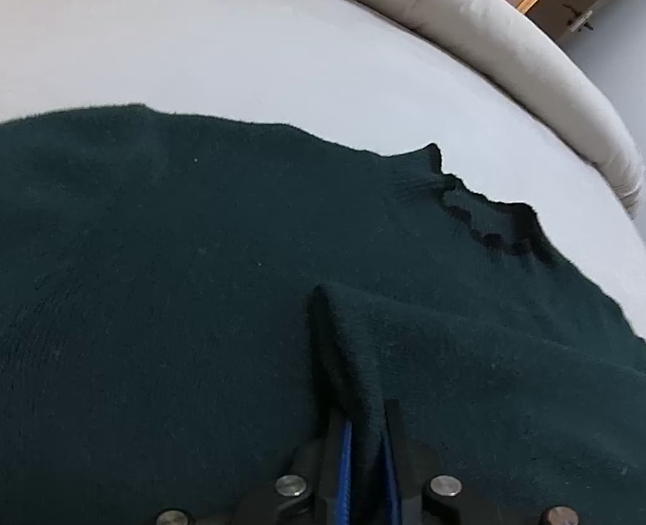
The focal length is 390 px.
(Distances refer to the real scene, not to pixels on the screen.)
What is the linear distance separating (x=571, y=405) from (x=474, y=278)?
8.0 cm

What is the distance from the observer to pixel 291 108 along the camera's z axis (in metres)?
0.21

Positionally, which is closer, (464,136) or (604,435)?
(604,435)

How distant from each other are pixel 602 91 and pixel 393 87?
5.276ft

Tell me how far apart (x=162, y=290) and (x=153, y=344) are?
1.6cm

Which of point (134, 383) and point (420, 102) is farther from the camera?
point (420, 102)

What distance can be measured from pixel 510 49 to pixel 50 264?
0.63 meters

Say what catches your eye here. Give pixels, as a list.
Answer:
- pale bed (43, 57)

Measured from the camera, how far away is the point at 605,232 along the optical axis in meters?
0.38

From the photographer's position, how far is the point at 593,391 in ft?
0.52

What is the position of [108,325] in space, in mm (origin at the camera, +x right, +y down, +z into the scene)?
(-56, 14, 89)

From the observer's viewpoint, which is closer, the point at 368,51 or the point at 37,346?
the point at 37,346

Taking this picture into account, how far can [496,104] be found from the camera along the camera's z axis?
0.45 meters

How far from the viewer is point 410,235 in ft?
0.57

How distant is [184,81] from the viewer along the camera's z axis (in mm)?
180

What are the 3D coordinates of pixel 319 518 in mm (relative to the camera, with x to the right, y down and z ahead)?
(-2, 52, 67)

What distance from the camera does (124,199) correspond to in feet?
0.36

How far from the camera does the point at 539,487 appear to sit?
11.9 cm
